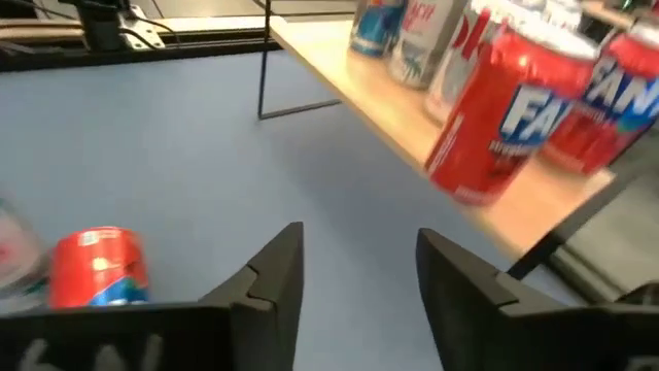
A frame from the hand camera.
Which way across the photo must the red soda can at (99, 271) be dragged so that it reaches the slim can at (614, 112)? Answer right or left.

Right

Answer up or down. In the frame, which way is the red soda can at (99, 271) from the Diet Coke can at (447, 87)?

Down

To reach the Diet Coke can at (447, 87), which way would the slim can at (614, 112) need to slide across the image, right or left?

Left

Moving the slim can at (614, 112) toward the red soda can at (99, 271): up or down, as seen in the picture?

Down

